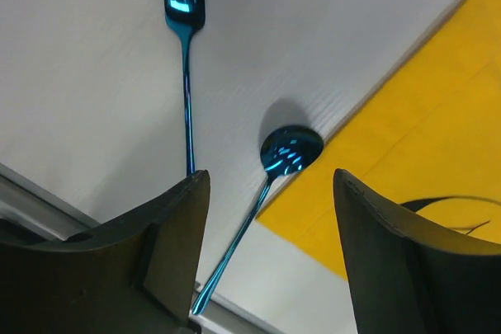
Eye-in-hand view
**Question:** If this photo were printed on thin paper and held up to a light, would the spoon near (292, 146) look to the left or right of the blue fork near (184, 2) when seen from the front?
**Answer:** right

**Question:** Ranked by vertical place in the image, with rank 1 nearest the top edge, which of the blue fork near (184, 2) or the spoon near (292, 146) has the lower-numbered rank?
**Answer:** the blue fork

**Question:** As the wrist camera sees it, which direction, right or left, brings the gripper toward contact with the blue fork near (184, 2)?
**Answer:** left

**Question:** With a dark bar growing down from the image's top, would the blue fork near (184, 2) stay uncovered longer than the spoon near (292, 146)?
**Answer:** no

